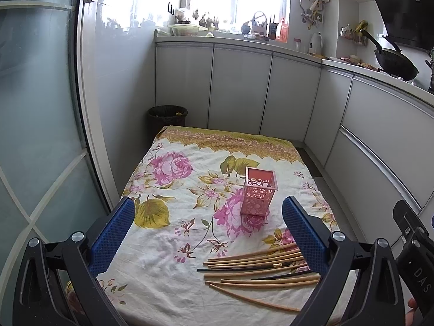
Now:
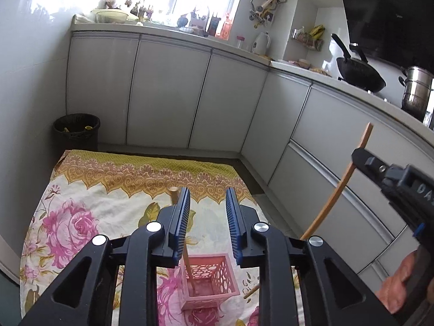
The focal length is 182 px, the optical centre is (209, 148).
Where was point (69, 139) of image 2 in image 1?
[163, 122]
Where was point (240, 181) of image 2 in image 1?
[295, 151]
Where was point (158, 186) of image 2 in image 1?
[235, 147]
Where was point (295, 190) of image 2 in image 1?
[344, 169]
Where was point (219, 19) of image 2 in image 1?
[276, 24]
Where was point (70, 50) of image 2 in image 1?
[156, 56]
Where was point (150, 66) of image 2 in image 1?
[225, 68]
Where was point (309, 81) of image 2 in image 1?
[352, 74]
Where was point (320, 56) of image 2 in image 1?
[368, 51]
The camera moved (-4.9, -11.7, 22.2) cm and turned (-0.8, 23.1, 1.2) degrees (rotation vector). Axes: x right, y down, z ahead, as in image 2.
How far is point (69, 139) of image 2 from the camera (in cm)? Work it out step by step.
In image 1: (163, 122)
Lens distortion: too large to triangulate
Depth: about 60.2 cm
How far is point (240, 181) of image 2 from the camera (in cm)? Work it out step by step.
In image 1: (295, 151)
Lens distortion: too large to triangulate
Depth: about 61.3 cm
